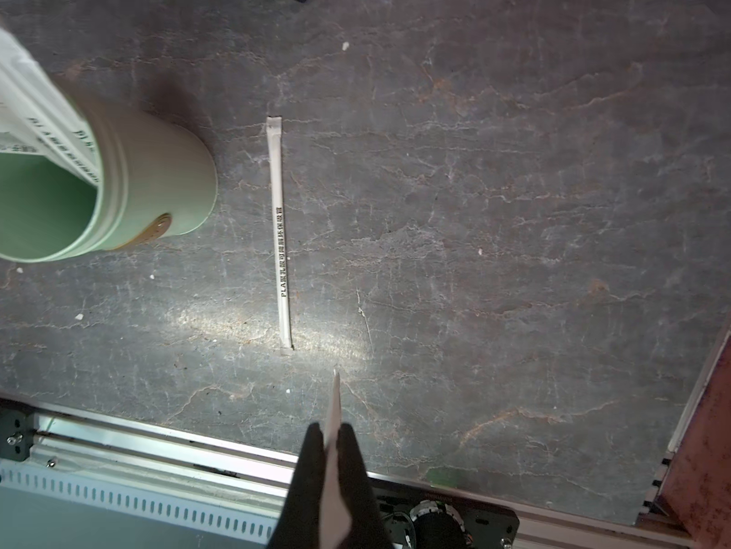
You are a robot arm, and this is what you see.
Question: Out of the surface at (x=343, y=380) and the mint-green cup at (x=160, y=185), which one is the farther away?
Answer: the surface at (x=343, y=380)

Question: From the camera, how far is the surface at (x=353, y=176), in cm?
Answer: approx. 31.4 centimeters

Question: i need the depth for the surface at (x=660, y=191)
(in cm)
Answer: approx. 33.9 centimeters

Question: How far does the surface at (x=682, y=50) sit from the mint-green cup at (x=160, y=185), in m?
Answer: approx. 0.472 meters

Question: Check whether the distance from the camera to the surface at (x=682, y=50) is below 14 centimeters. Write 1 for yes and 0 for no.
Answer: 0

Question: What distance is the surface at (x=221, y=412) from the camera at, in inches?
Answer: approx. 14.1 inches

